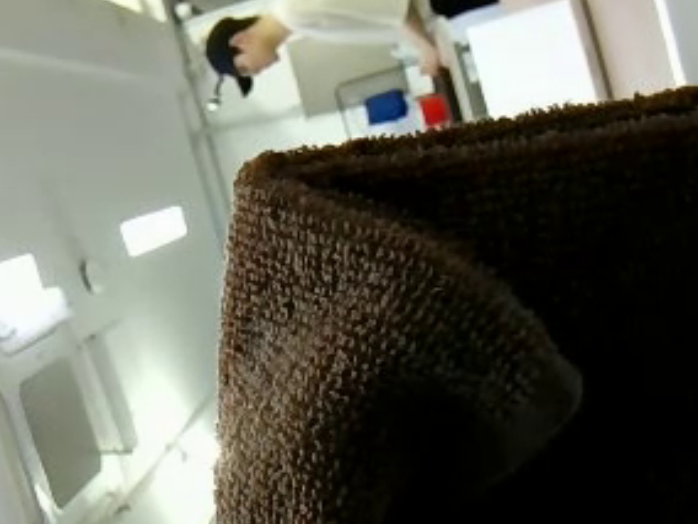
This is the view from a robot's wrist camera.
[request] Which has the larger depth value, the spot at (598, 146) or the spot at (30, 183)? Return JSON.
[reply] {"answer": "spot at (30, 183)"}
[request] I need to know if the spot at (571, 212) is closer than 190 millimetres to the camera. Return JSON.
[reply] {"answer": true}
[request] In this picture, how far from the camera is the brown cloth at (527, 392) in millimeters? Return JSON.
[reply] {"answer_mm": 113}
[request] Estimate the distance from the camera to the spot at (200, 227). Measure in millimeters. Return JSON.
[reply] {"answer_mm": 5770}
